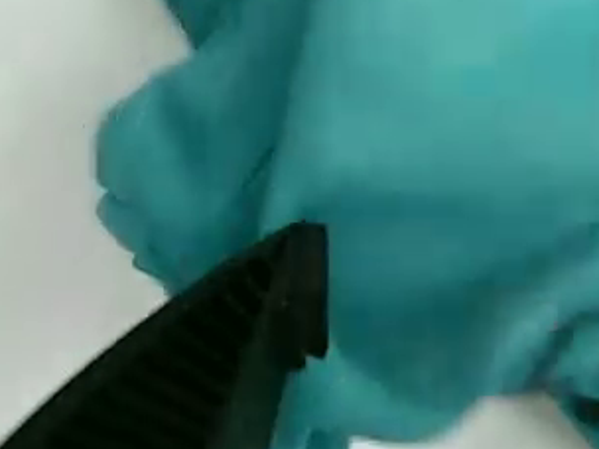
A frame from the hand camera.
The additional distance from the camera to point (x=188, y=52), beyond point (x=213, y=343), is five inches.
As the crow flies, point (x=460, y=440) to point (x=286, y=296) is five inches.
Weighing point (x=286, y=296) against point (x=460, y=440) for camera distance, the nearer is point (x=286, y=296).
